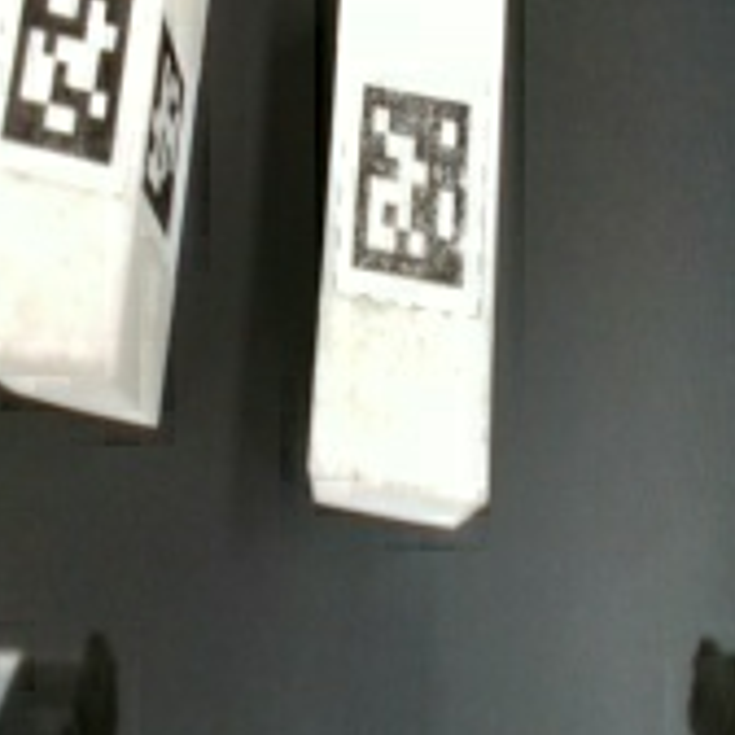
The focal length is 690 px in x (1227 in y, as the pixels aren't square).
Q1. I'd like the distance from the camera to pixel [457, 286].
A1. 117 mm

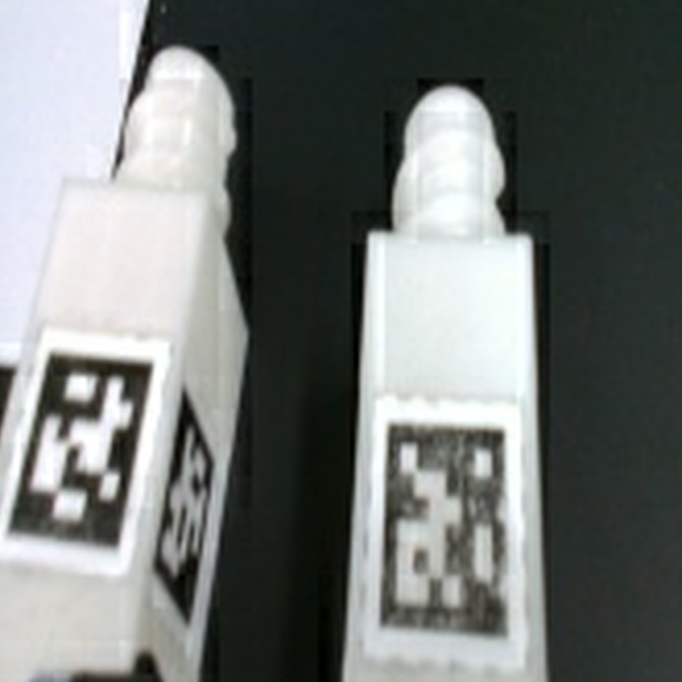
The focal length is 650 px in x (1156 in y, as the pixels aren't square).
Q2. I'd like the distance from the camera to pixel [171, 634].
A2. 118 mm

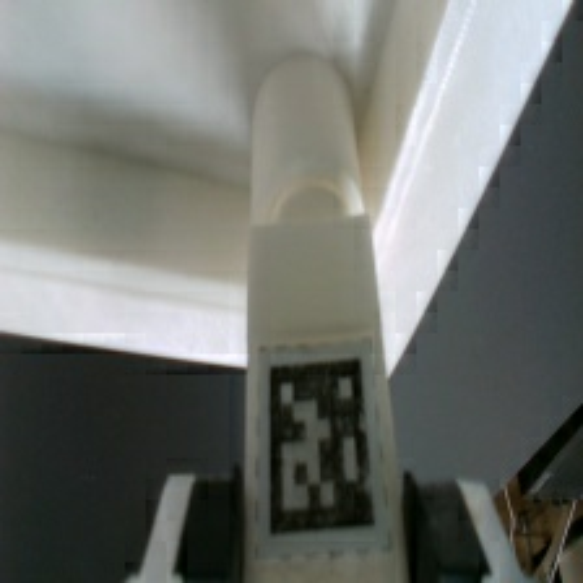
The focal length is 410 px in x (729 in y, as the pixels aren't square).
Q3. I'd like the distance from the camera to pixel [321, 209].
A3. 106 mm

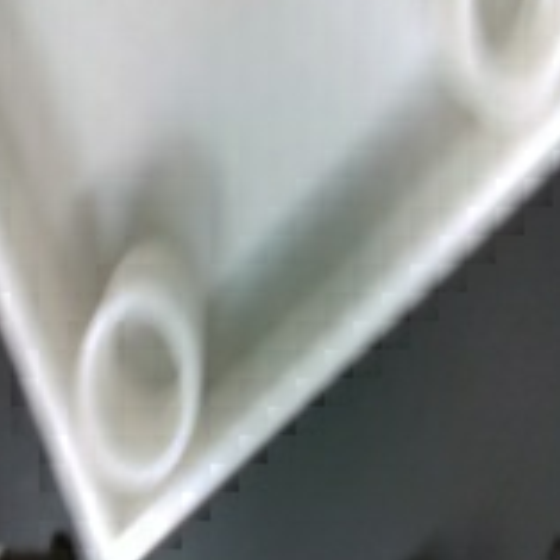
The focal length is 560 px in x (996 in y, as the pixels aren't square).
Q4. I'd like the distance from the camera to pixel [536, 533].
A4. 201 mm

